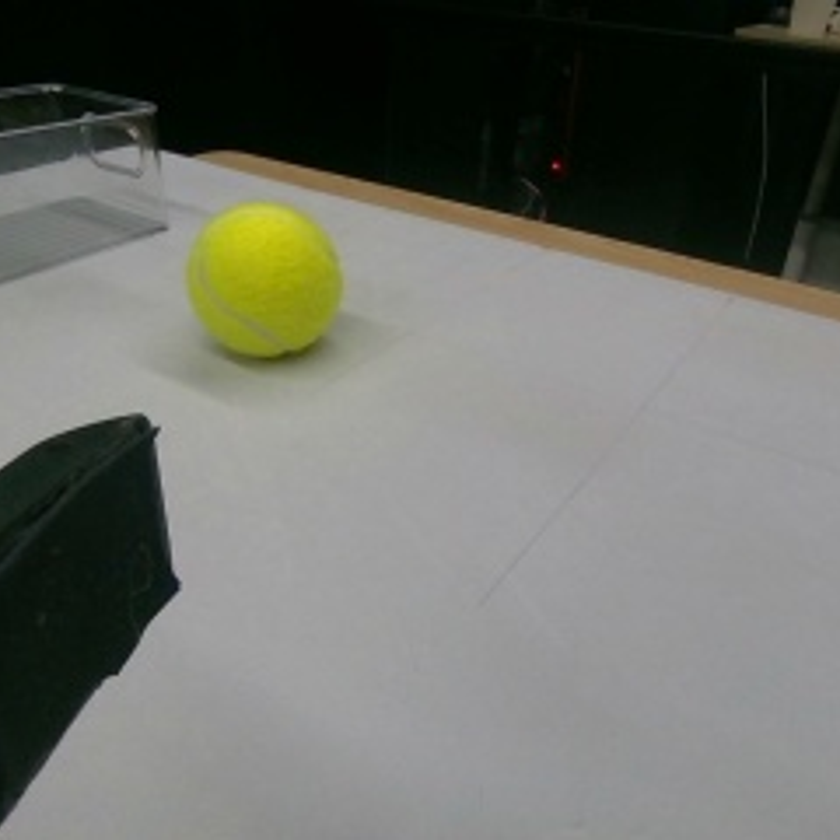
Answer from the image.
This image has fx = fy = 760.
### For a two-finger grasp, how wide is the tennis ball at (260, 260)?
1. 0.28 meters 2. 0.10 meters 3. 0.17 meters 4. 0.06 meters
4

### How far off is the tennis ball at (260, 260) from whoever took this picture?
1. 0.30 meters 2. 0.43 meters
1

